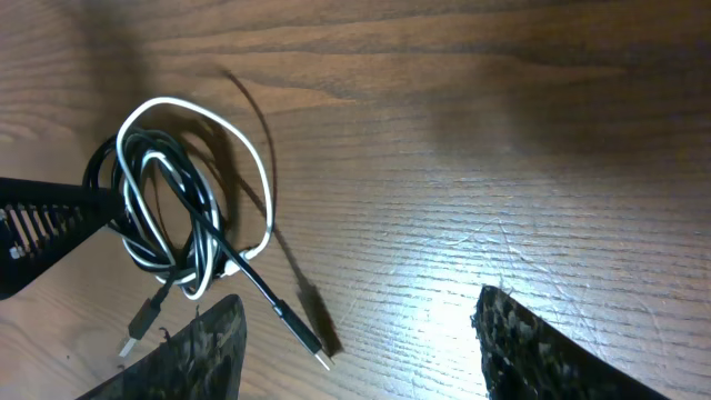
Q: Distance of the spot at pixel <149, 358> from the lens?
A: 0.065m from the camera.
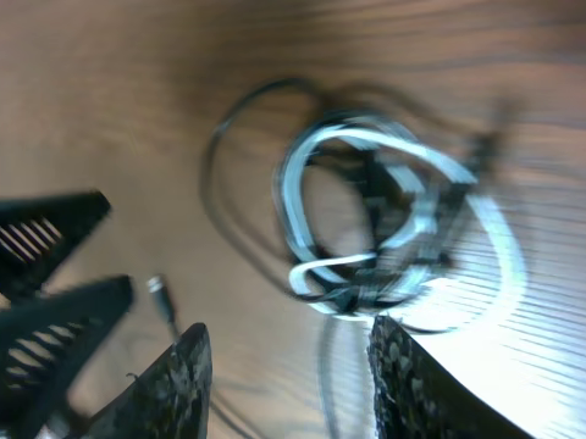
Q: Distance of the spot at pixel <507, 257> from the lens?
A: 0.194m from the camera.
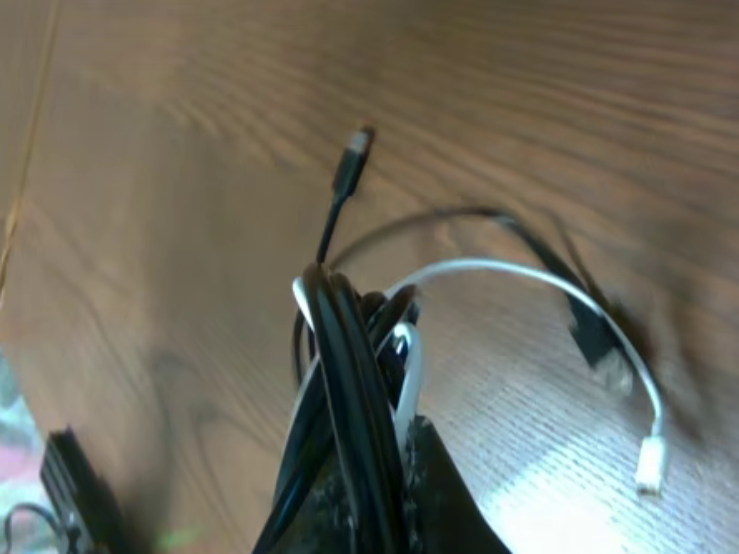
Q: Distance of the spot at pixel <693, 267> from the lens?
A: 0.207m from the camera.
